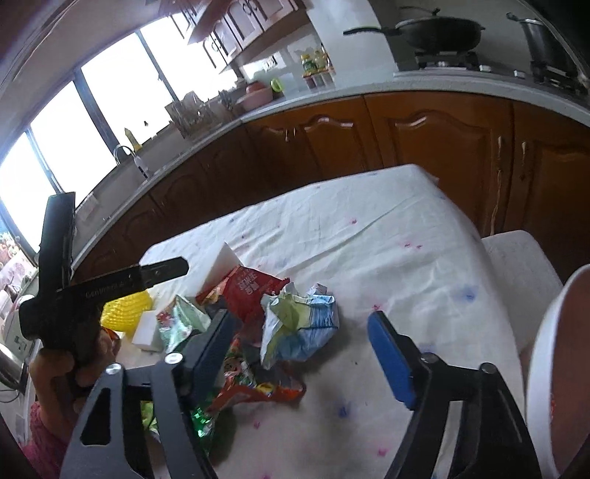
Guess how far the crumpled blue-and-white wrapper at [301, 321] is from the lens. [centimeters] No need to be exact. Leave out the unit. 16
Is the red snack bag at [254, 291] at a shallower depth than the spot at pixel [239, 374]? no
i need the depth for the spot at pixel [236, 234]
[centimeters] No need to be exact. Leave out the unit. 36
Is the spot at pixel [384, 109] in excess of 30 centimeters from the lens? yes
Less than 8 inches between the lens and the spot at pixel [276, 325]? yes
